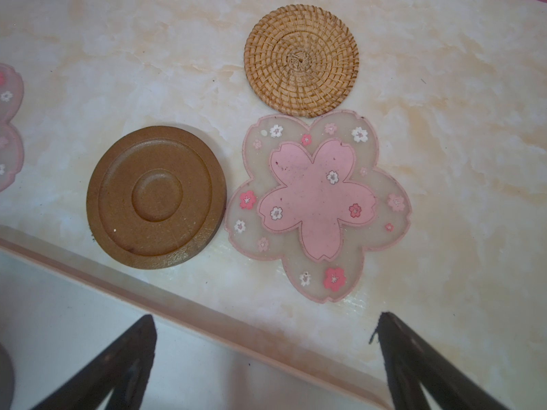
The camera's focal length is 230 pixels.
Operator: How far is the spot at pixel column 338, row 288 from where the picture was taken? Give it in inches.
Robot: 7.4 in
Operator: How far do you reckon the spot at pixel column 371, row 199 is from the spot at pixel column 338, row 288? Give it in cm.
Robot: 7.5 cm
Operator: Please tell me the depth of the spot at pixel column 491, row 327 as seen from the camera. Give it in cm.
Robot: 18.9 cm
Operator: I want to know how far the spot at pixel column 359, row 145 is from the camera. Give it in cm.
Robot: 20.9 cm
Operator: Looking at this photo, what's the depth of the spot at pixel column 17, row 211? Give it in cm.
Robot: 18.1 cm
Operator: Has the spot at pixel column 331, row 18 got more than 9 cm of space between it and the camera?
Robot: yes
